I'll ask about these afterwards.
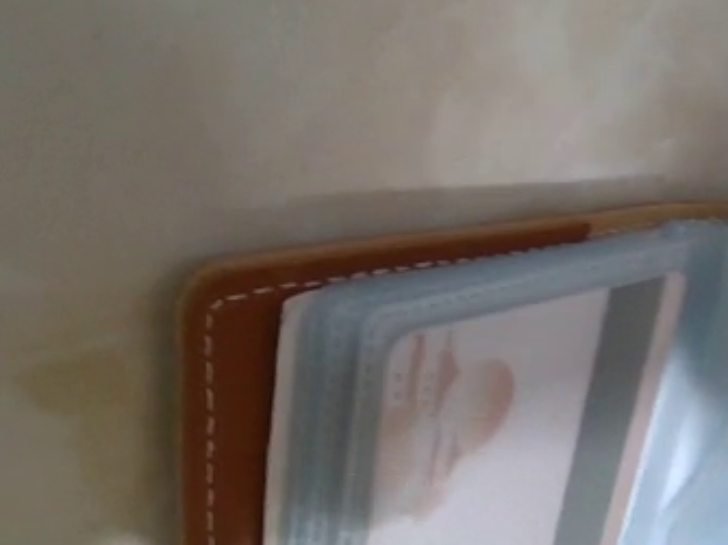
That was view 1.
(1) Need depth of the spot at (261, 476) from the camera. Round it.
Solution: Roughly 4 inches.
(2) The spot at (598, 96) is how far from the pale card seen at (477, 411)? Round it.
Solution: Roughly 2 inches.
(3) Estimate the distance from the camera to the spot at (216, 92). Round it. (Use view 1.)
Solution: 3 inches from the camera.
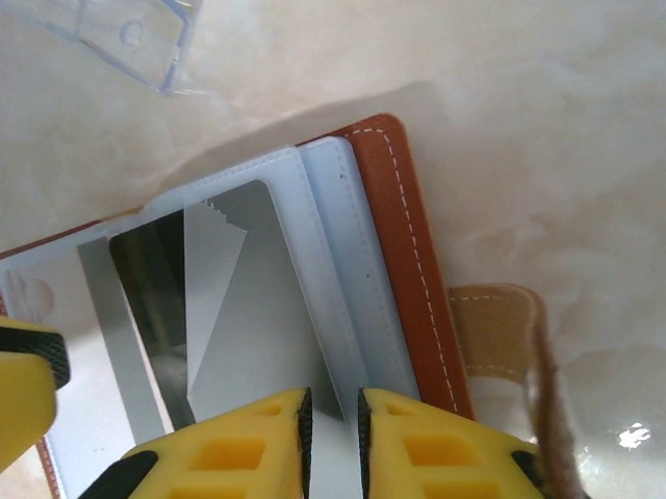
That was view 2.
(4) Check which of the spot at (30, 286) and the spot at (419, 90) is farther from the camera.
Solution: The spot at (30, 286) sits farther back.
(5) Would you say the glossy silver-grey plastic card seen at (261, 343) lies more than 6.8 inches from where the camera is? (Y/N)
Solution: N
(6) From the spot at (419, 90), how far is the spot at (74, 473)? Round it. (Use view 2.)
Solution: Roughly 6 inches in a straight line.
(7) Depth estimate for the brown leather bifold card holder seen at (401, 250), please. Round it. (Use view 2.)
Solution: Its depth is about 4 inches.
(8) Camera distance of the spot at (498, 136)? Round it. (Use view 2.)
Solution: Roughly 4 inches from the viewpoint.
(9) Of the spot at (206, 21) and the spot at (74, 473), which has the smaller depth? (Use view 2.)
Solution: That would be the spot at (206, 21).
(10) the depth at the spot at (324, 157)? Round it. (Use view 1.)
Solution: The camera is 4 inches from the spot at (324, 157).
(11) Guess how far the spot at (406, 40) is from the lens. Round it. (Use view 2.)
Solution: About 4 inches.
